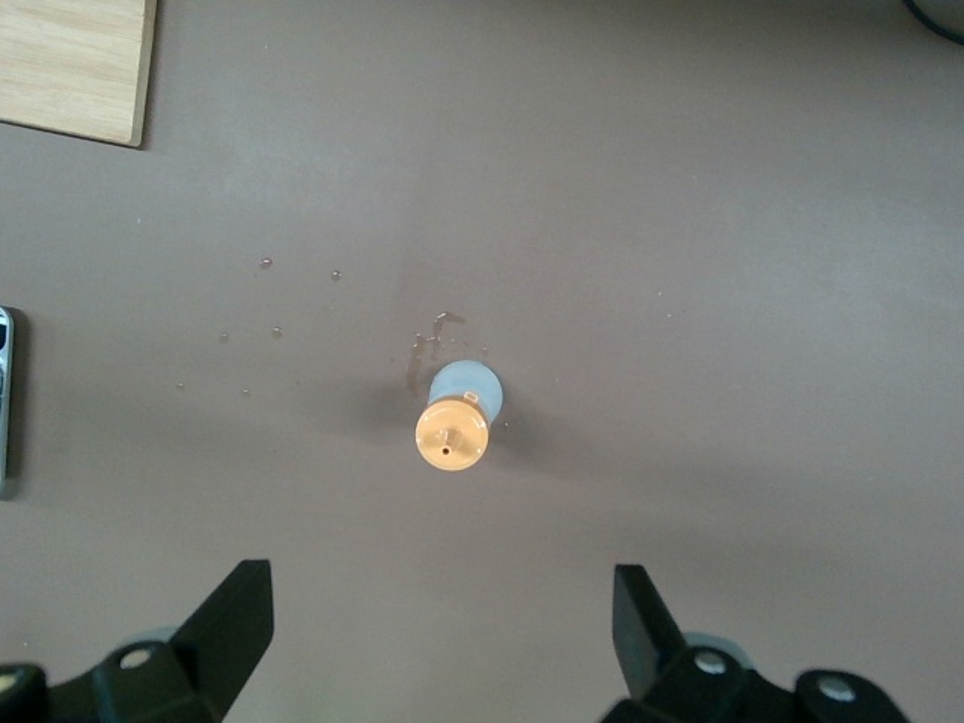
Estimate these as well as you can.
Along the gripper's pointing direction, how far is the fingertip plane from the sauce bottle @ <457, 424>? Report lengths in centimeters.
Around 25.6 cm forward.

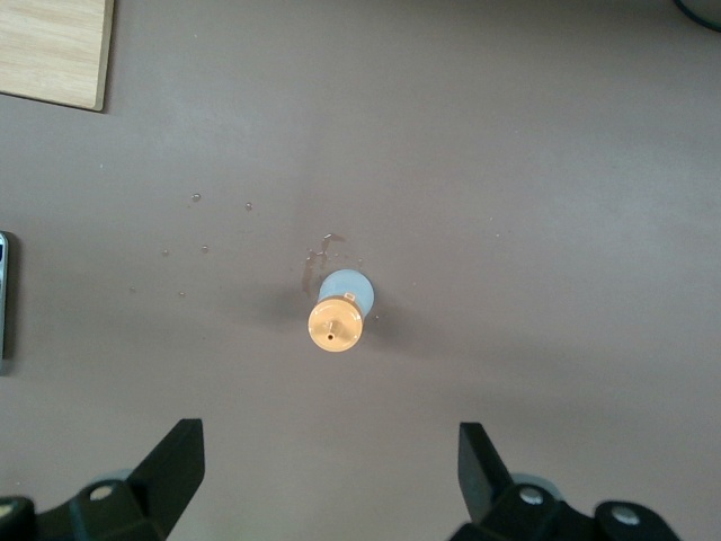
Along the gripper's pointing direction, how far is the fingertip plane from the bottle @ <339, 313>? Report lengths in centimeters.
Around 25.7 cm forward.

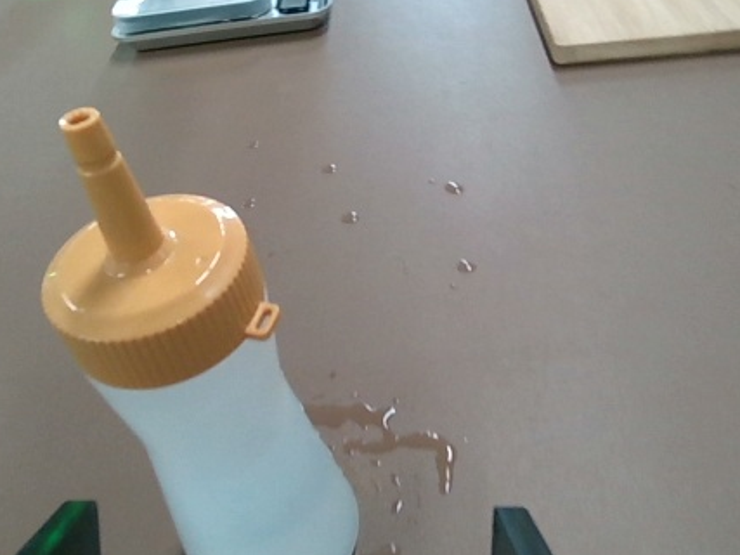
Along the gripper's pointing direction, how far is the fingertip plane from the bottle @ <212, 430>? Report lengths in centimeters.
Around 1.8 cm forward.

